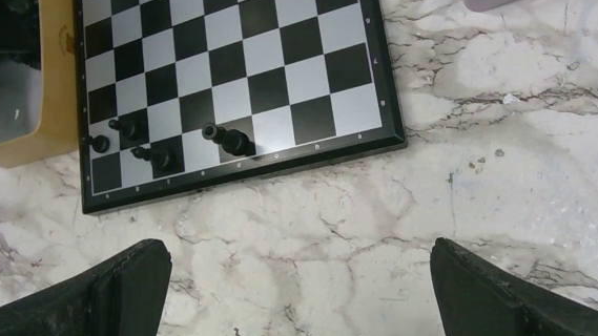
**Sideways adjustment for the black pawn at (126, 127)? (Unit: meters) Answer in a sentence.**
In the left-right direction, the black pawn at (126, 127) is displaced from the claw by 0.151 meters to the left.

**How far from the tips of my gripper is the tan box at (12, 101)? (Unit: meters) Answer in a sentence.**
The separation between the fingertips and the tan box at (12, 101) measures 0.444 meters.

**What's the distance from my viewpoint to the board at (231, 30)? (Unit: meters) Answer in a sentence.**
In camera coordinates, the board at (231, 30) has a depth of 0.364 meters.

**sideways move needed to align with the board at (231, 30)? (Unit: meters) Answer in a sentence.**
The off-center distance of the board at (231, 30) from the gripper centerline is 0.060 meters to the left.

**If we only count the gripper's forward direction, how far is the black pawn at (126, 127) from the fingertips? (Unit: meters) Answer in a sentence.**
In the pointing direction, the distance still to close between the jaws and the black pawn at (126, 127) is 0.204 meters.

